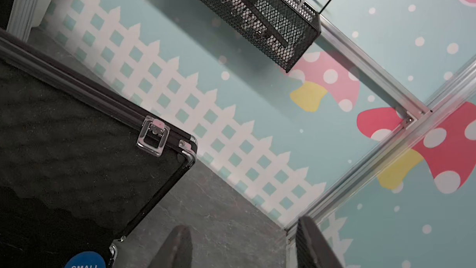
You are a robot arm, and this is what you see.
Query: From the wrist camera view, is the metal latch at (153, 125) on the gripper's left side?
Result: yes
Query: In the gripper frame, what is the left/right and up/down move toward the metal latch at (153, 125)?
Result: left 3.5 in, down 2.1 in
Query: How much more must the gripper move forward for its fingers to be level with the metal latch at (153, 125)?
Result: 6.3 in
